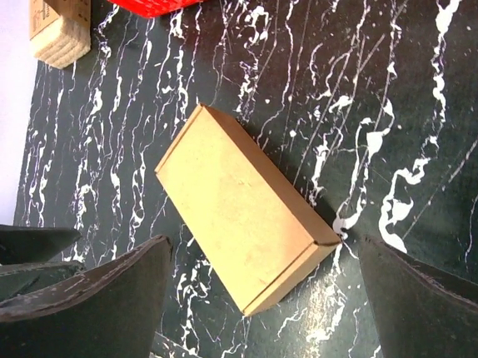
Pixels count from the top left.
**how far away is the box at (261, 237) from the camera in this shot
Give it in centimeters. Roughly is fine. Number only.**
27

